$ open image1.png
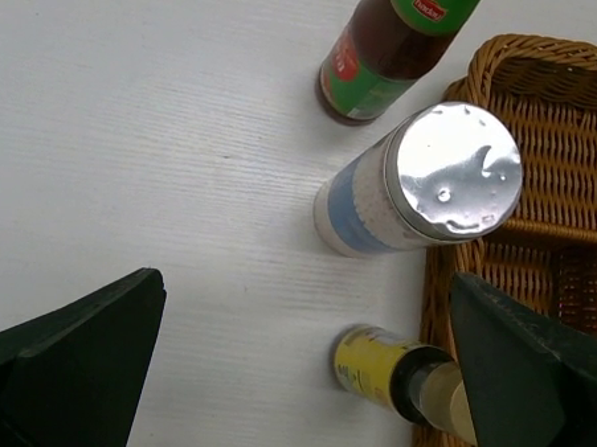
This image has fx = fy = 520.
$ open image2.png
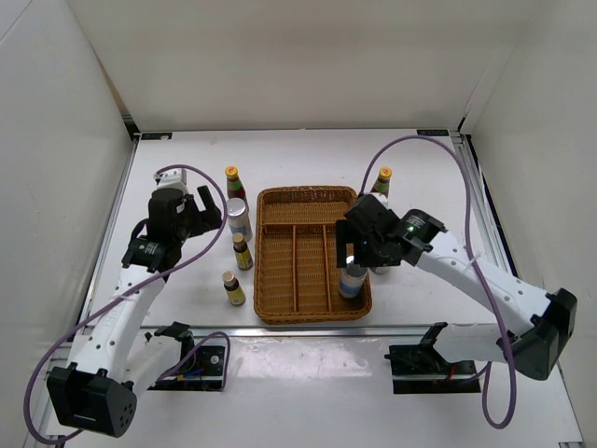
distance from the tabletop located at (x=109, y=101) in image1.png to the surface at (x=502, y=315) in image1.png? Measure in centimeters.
approximately 29.1 cm
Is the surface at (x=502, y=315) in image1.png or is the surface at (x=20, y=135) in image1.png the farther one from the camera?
the surface at (x=20, y=135) in image1.png
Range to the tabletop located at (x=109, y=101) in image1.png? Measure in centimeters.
approximately 32.9 cm
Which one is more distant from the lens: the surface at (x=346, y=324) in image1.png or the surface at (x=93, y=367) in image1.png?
the surface at (x=346, y=324) in image1.png
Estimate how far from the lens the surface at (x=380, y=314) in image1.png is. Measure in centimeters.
approximately 34.7 cm
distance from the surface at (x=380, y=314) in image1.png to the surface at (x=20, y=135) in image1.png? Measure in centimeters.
approximately 25.1 cm
